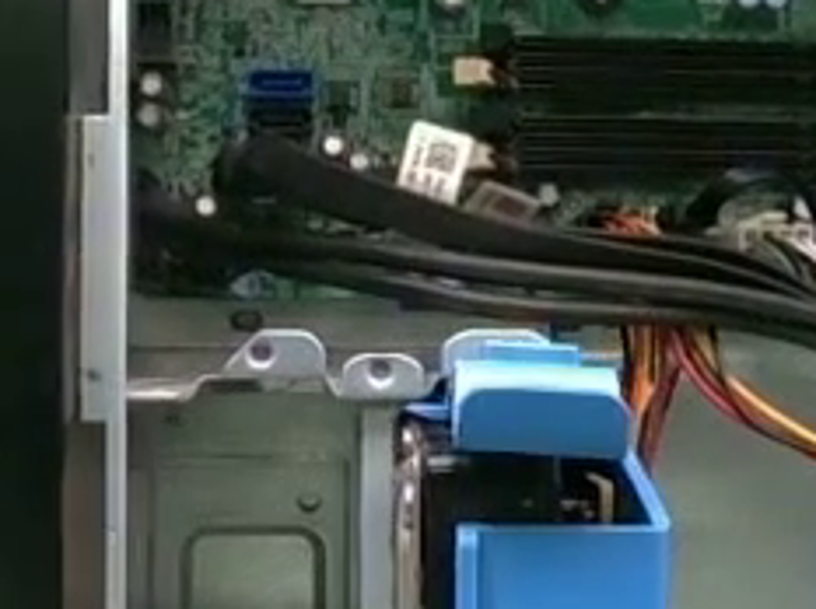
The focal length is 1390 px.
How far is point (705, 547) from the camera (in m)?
0.376
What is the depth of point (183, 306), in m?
0.353
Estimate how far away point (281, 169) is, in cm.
29.2
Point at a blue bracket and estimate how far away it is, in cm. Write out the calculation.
Position in the image: (562, 600)
Endpoints: (456, 577), (666, 559)
Size in pixels = sqrt((666 - 456)^2 + (577 - 559)^2) = 211 px
Real size ≈ 1.9 cm
Distance from the camera = focal length * real size / size in pixels = 1390 * 1.9 / 211 = 12.5 cm
